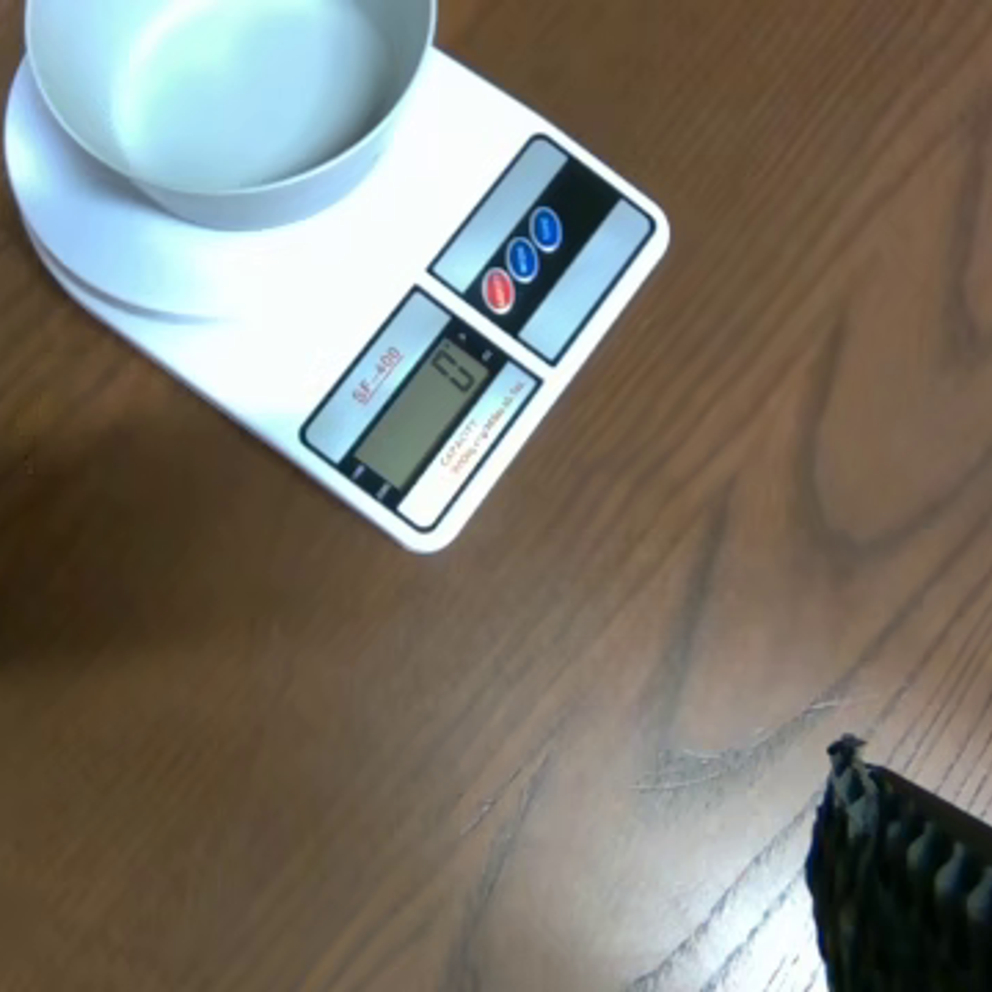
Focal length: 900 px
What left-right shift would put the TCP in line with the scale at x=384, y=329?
Left 0.2 inches

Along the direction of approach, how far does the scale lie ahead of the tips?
8.9 inches

